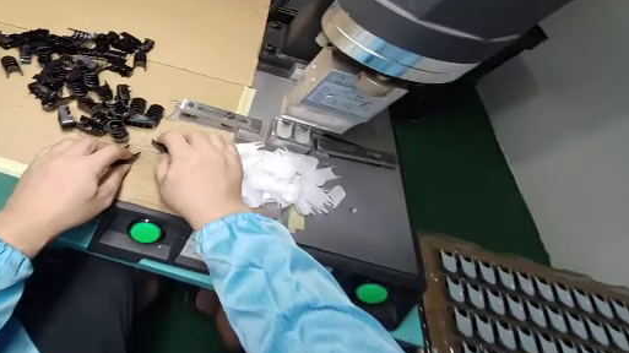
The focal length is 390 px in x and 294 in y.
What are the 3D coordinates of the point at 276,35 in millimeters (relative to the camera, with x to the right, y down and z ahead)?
(-60, -367, 745)

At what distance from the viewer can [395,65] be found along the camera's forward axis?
14.56 inches

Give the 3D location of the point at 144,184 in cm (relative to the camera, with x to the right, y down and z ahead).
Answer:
(-20.2, 2.2, 47.0)

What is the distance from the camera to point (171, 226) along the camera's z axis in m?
0.515

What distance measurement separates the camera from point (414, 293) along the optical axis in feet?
2.142

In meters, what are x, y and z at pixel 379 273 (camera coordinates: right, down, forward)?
(0.068, 0.150, 0.605)

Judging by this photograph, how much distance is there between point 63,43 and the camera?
1.562ft

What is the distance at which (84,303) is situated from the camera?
508 millimetres

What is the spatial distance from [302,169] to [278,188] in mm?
58

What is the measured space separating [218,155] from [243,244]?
0.413 ft

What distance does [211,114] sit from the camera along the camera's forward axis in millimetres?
557

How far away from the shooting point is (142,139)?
19.17 inches

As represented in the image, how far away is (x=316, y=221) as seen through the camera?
1.920ft

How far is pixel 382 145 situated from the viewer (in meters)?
0.757

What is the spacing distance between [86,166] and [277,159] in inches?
10.60

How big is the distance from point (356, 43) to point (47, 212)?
353 mm
